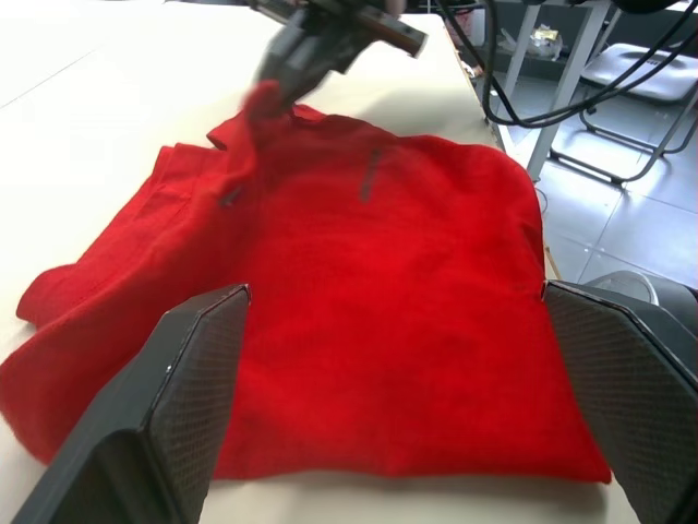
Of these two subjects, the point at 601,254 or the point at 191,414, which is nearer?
the point at 191,414

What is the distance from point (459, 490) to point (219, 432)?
3.75 inches

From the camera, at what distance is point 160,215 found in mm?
238

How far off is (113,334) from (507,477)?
140 mm

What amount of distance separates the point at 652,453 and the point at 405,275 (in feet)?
0.460

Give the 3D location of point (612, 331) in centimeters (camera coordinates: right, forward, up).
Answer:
(4.7, 7.4, -1.2)

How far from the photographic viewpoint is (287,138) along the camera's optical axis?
0.932 feet

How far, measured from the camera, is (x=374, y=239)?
22.1 cm

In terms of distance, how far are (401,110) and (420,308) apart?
22.7 cm

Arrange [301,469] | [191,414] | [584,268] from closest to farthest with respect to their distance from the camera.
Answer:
1. [191,414]
2. [301,469]
3. [584,268]

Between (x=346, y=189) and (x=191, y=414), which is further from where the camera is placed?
(x=346, y=189)

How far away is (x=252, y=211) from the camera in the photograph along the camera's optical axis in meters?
0.226

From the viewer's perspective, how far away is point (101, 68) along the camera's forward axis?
1.418ft

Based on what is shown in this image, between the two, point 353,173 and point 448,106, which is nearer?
point 353,173

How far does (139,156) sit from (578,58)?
1.133 meters

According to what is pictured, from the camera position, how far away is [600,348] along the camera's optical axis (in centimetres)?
7.7

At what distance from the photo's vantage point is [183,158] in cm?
27.7

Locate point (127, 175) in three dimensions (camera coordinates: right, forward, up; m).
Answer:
(-0.140, 0.274, 0.055)

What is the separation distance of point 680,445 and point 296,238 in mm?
181

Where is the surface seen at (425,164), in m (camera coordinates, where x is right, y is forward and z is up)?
(0.051, 0.271, 0.061)

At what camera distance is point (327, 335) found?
6.77 inches

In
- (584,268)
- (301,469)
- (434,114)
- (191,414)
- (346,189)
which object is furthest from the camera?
(584,268)

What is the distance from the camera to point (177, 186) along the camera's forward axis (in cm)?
26.0
